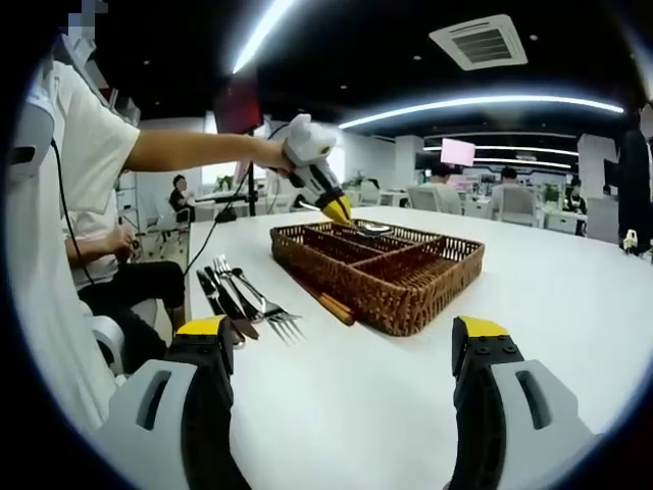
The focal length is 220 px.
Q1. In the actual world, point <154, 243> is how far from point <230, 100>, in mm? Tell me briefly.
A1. Around 3088 millimetres, point to point.

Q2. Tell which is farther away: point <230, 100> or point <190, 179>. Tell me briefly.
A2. Probably point <190, 179>.

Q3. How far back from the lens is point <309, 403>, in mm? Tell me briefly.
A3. The camera is 118 millimetres from point <309, 403>.

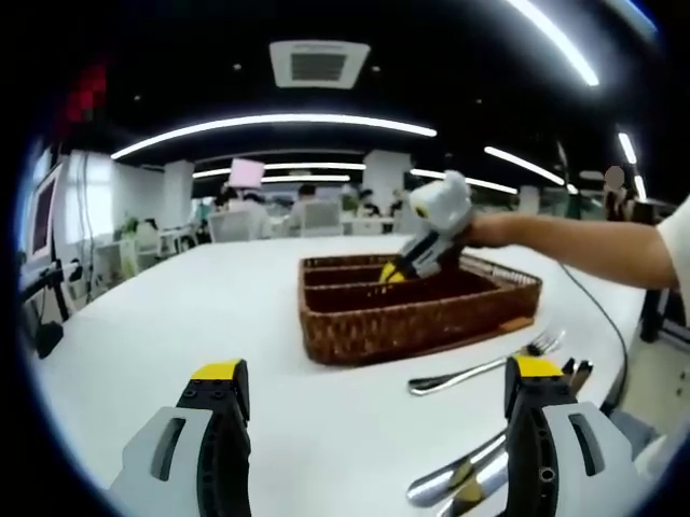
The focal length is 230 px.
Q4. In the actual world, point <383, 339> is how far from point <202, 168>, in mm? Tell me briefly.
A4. Around 5327 millimetres, point to point.

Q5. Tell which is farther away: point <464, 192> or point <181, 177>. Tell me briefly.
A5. Probably point <181, 177>.

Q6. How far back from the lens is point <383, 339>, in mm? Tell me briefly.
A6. The camera is 208 millimetres from point <383, 339>.

